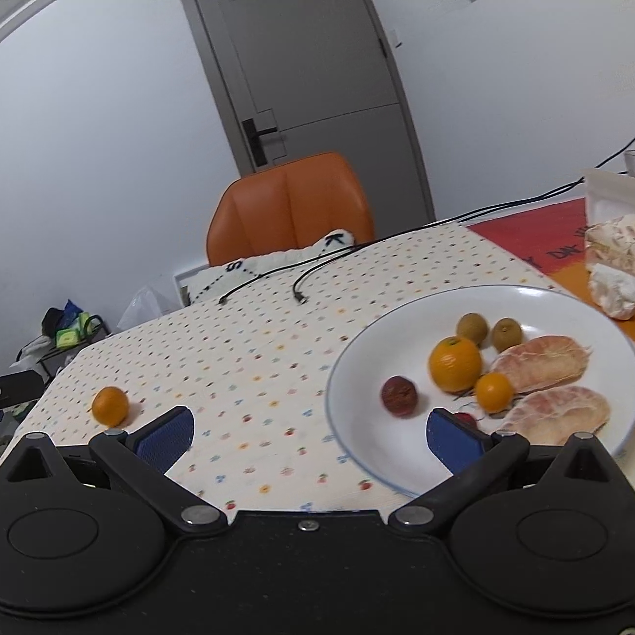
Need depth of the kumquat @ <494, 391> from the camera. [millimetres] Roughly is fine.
Approximately 203 millimetres
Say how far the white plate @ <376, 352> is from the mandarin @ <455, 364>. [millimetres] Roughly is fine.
Approximately 66 millimetres
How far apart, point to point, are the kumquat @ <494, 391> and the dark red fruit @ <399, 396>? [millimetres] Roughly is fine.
Approximately 62 millimetres
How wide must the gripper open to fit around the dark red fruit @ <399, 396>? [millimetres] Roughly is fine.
Approximately 25 millimetres
